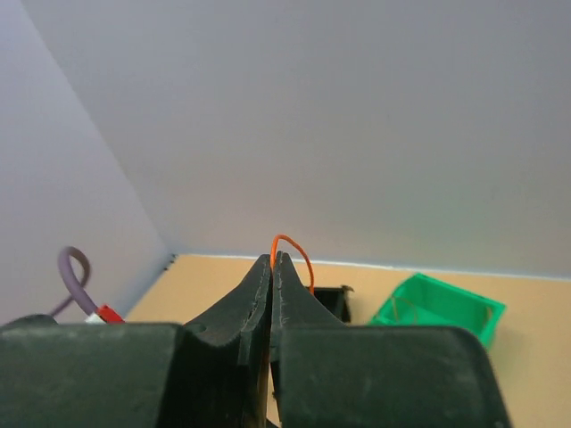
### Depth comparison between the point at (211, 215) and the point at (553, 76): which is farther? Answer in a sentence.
Ranking the point at (211, 215) and the point at (553, 76) by depth, the farther comes out as the point at (211, 215).

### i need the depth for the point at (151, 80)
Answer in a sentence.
The camera is separated from the point at (151, 80) by 678 millimetres.

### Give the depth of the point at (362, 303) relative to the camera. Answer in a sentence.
Relative to the camera, the point at (362, 303) sits at a depth of 676 millimetres.

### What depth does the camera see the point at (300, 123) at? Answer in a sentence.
As far as I can tell, the point at (300, 123) is 620 millimetres from the camera.

